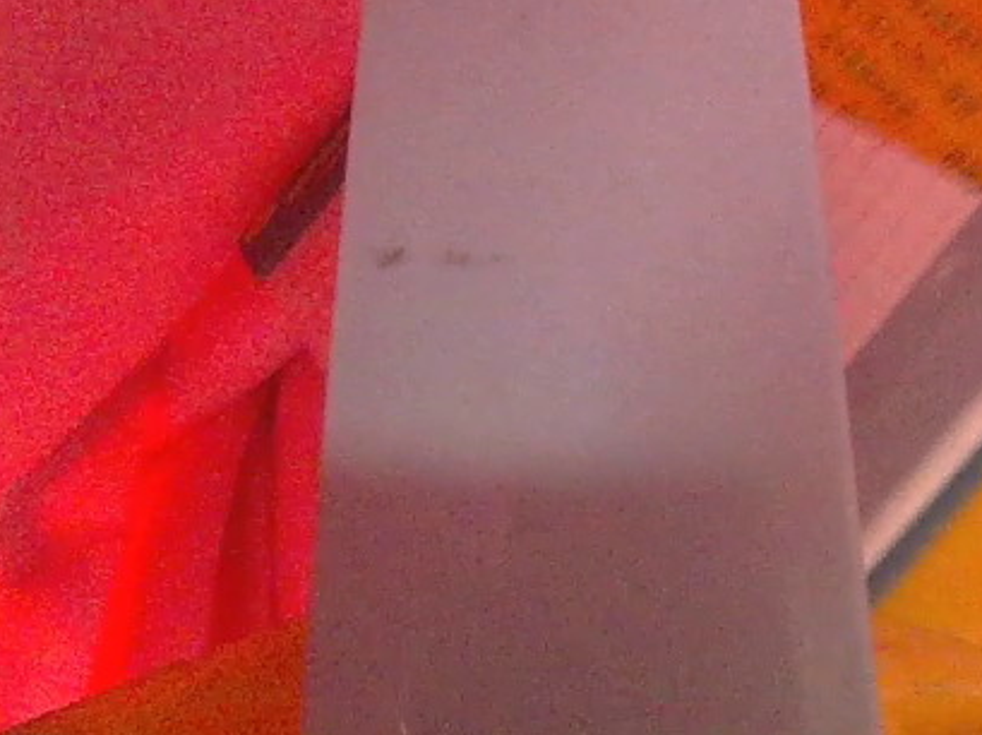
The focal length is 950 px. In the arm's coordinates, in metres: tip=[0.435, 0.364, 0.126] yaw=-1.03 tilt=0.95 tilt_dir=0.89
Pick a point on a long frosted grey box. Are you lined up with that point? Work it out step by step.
Long frosted grey box: at (582, 186)
Where the gripper would land if lowered straight down: (589, 641)
Error right in the image ≈ 0.018 m
Error up in the image ≈ 0.029 m
Image right, in the arm's axes = (cos(yaw), sin(yaw)) = (cos(-1.03), sin(-1.03)) = (0.515, -0.857)
Image up, in the arm's axes = (-sin(yaw), cos(yaw)) = (0.857, 0.515)
Move = error right × image right + error up × image up = 0.018 × (0.515, -0.857) + 0.029 × (0.857, 0.515) = (0.034, 0.000) m
Goal = tip + move = (0.435, 0.364) + (0.034, 0.000) = (0.469, 0.364) m
Distance to move = √(0.034² + 0.000²) = 0.034 m
Lined up (within 0.02 m)? 0.034 ≥ 0.02, so no
